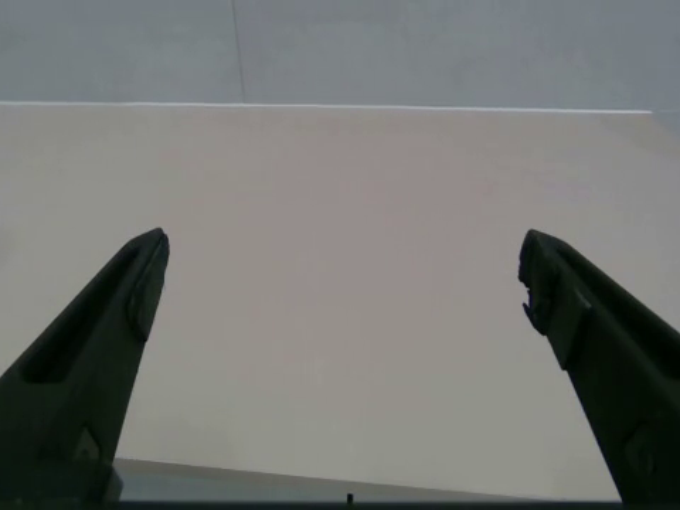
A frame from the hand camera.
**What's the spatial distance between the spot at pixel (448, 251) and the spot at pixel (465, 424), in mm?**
164 mm

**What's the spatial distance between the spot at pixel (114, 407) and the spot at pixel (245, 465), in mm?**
227 mm

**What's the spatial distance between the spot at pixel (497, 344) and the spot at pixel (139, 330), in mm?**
310 mm

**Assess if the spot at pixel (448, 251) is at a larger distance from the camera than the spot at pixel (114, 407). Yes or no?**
yes

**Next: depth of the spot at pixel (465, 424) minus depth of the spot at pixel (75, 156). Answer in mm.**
-208 mm

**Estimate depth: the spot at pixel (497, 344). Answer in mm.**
356 mm

